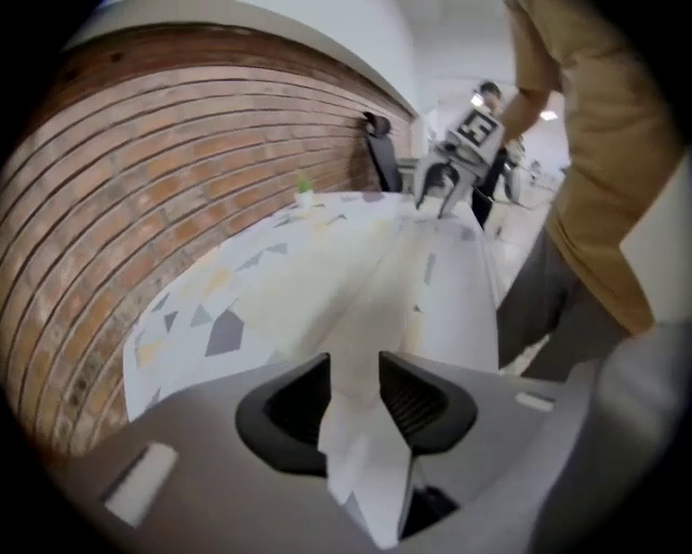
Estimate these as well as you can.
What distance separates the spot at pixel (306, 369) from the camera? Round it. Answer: 3 in
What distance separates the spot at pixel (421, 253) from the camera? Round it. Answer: 10 in
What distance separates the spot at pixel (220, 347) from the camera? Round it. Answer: 7 in
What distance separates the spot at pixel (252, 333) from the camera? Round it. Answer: 7 in
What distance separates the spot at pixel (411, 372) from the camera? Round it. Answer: 3 in
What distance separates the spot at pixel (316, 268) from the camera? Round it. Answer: 10 in
